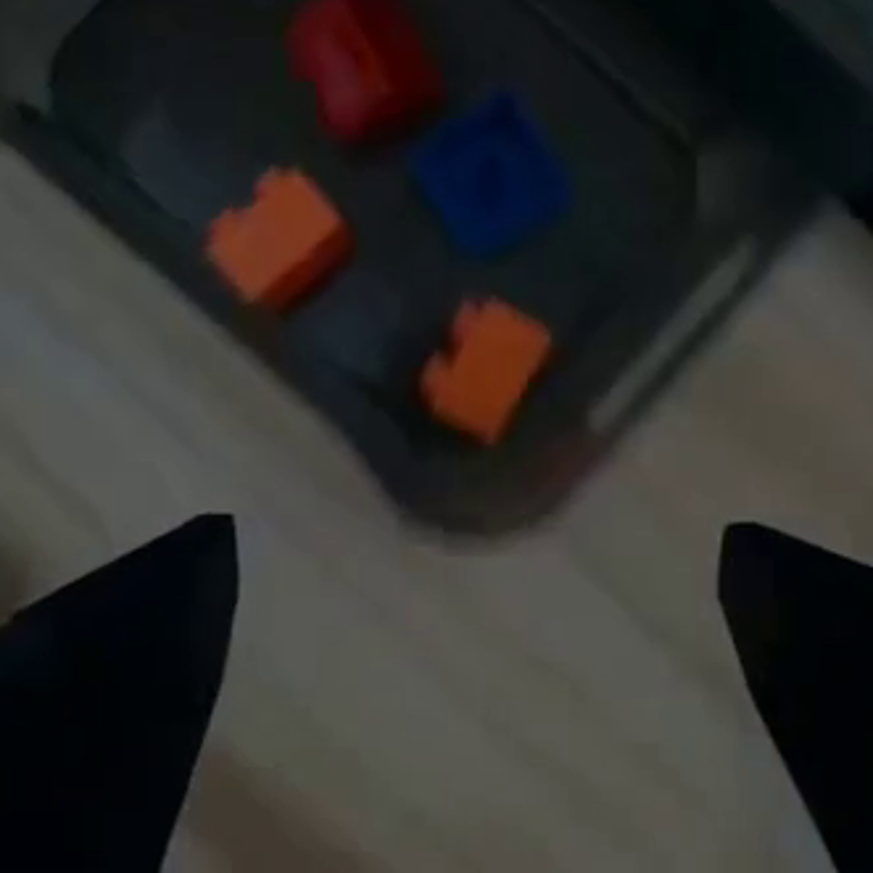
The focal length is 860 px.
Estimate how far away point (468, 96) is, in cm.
25.0
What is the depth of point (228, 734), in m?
0.261
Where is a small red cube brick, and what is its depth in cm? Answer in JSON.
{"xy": [357, 43], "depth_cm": 21.8}
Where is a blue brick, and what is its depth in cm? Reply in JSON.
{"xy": [486, 164], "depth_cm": 22.6}
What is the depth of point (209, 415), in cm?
25.8
